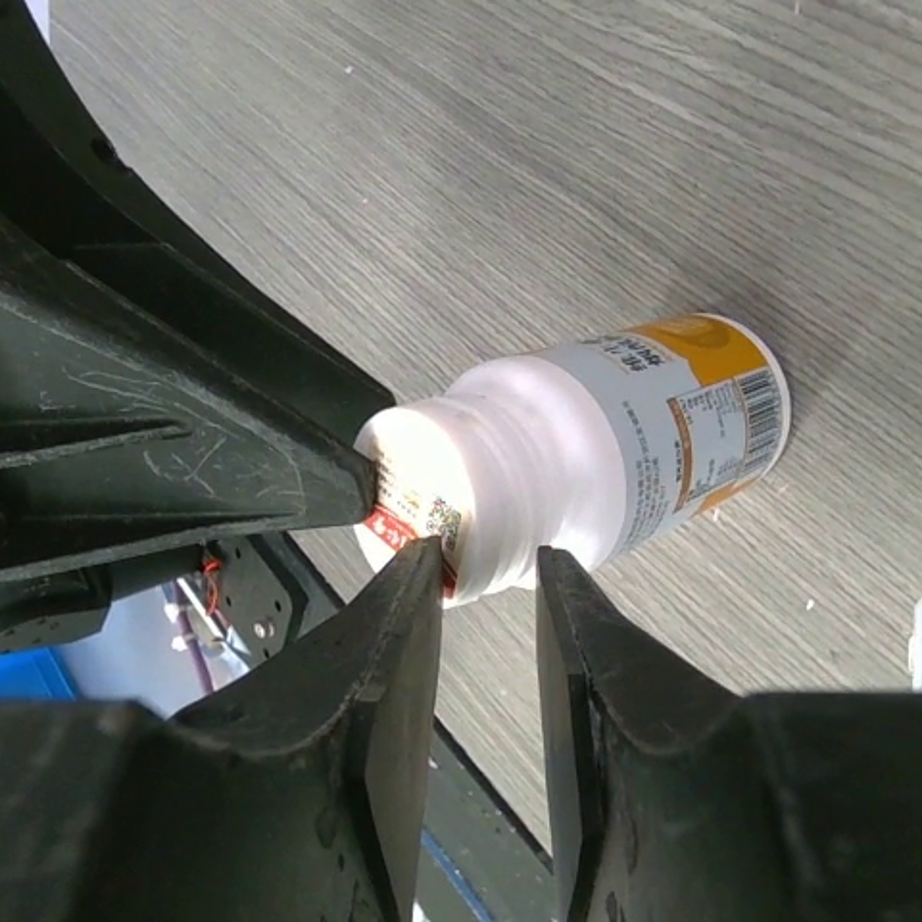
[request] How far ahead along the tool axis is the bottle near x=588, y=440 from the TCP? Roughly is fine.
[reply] approx. 19 mm
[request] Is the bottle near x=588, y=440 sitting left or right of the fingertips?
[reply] right
